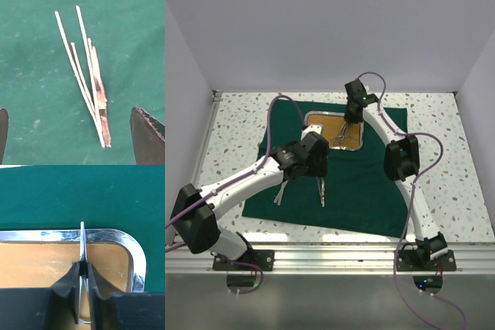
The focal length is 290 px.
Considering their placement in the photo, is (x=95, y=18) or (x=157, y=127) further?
(x=95, y=18)

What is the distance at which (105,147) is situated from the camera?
0.973 feet

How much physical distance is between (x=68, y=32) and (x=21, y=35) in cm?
4.4

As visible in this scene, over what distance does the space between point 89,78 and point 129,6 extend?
79 millimetres

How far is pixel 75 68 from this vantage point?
0.28 meters

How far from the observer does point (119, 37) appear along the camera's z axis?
274 mm

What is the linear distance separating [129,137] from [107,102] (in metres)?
0.04

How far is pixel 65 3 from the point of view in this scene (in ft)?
0.87

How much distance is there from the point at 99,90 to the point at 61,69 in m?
0.04

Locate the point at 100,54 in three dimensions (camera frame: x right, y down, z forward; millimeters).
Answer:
(17, -28, 276)

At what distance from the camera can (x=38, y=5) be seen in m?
0.26

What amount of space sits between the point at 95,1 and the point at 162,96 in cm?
11.6

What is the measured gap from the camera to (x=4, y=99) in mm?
280

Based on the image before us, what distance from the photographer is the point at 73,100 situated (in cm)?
28.4

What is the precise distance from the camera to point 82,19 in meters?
0.27

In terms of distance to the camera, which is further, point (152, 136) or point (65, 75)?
point (65, 75)

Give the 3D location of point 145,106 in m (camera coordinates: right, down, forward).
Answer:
(0.064, 0.024, 0.291)

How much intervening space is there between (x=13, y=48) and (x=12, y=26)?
0.02m

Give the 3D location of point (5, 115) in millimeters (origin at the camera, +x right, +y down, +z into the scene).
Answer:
(-39, 16, 146)

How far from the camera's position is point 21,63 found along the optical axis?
0.897 ft
